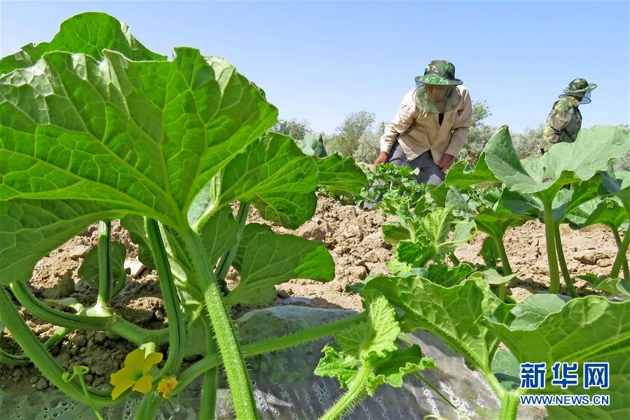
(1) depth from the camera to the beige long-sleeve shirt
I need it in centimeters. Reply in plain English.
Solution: Close to 435 cm.
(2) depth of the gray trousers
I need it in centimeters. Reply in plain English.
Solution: Close to 447 cm.
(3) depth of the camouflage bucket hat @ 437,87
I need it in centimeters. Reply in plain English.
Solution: Close to 409 cm.
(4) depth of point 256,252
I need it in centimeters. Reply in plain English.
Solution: Close to 181 cm.
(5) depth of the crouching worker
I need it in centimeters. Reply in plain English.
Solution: Close to 432 cm.
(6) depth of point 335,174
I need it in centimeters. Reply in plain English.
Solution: Close to 188 cm.
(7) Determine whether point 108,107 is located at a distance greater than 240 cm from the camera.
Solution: No.
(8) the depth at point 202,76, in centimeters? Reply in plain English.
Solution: The depth is 155 cm.
